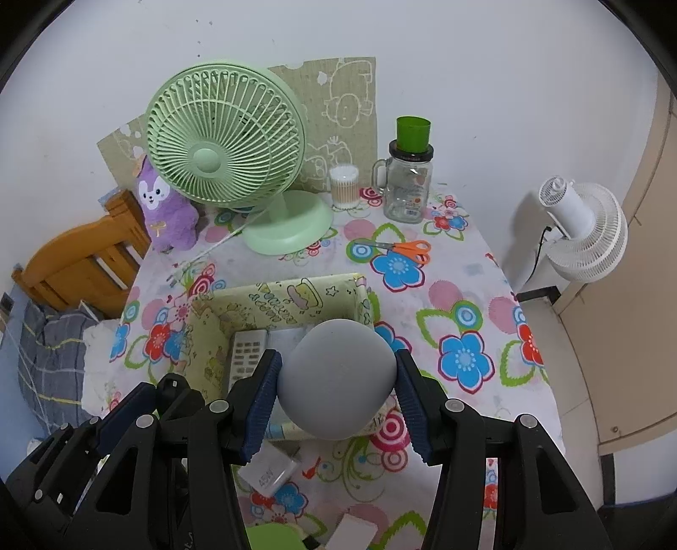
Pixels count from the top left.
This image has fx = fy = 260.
The cotton swab jar measures 2.1 inches across.
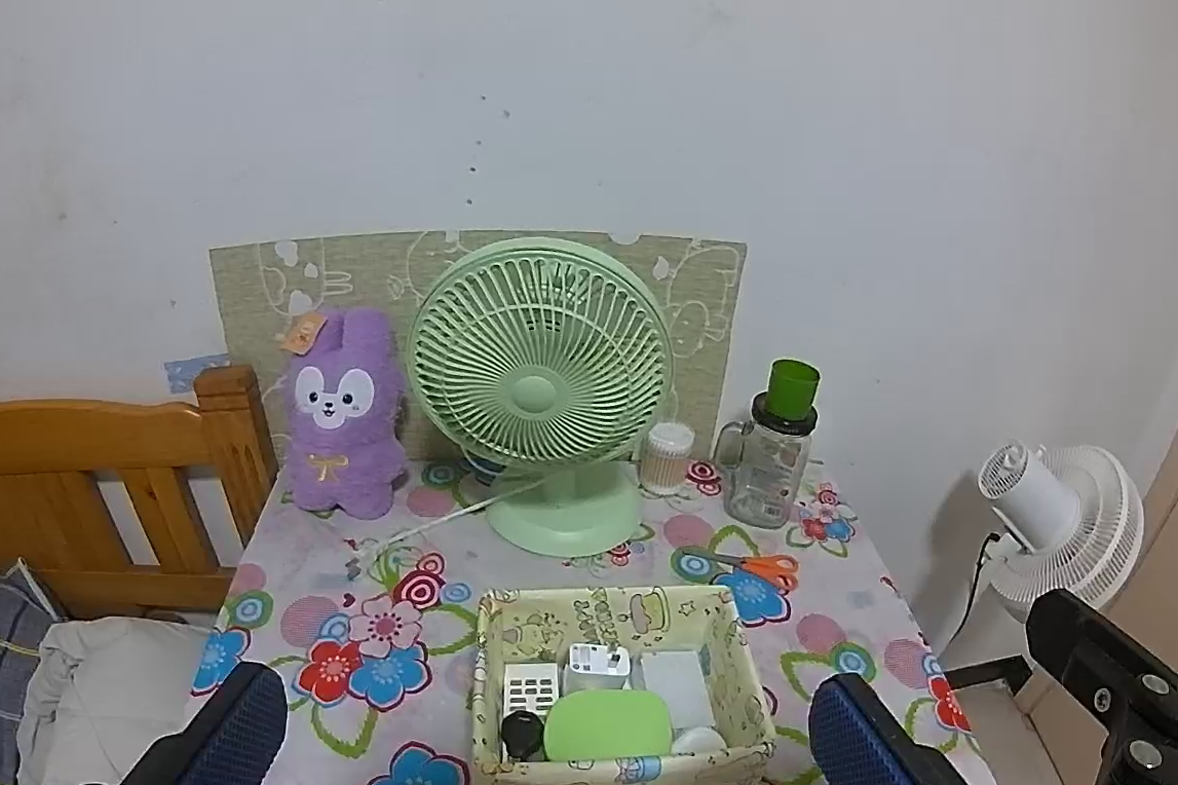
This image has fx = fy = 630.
The green fan measures 8.4 inches across.
